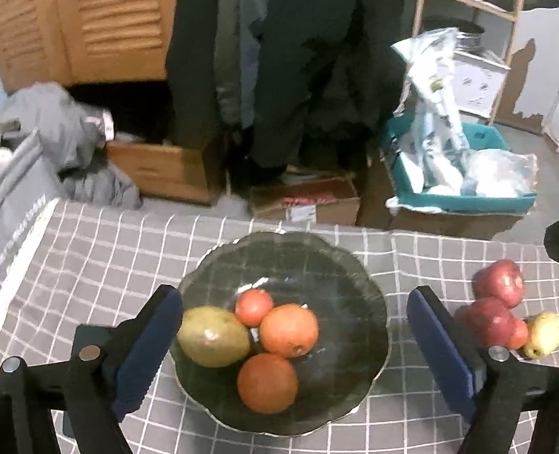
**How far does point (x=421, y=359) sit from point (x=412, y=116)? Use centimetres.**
58.2 centimetres

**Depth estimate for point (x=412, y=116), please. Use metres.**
0.679 metres

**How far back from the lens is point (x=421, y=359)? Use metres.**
0.317 metres

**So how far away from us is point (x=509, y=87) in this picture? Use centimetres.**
128.7 centimetres

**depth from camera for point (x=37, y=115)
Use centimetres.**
53.7 centimetres

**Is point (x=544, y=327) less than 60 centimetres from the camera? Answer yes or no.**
Yes

